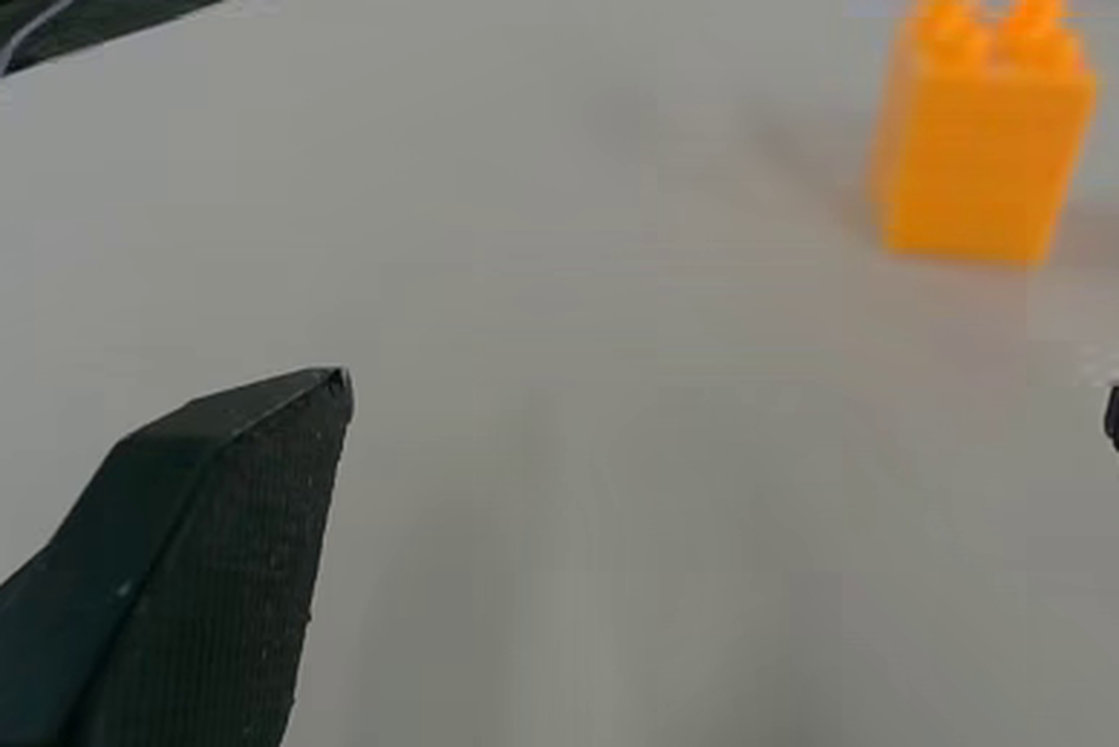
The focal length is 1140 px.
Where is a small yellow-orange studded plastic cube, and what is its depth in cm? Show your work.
Location: (987, 108)
Edges: (963, 257), (1004, 12)
Size in pixels = sqrt((1004 - 963)^2 + (257 - 12)^2) = 248 px
Actual size ≈ 4.7 cm
Distance = focal length * actual size / size in pixels = 1140 * 4.7 / 248 = 21.6 cm
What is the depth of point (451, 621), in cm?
13.4
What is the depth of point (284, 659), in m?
0.08
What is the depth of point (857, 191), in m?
0.23
